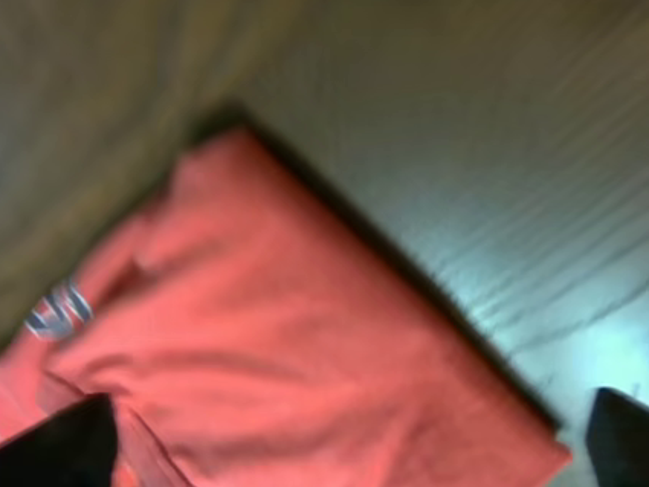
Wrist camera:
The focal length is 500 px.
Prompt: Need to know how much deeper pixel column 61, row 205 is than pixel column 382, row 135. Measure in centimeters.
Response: It's 5 centimeters farther away.

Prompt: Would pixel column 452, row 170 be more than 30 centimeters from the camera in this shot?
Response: no

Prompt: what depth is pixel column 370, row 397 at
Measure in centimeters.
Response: It's about 22 centimeters away.

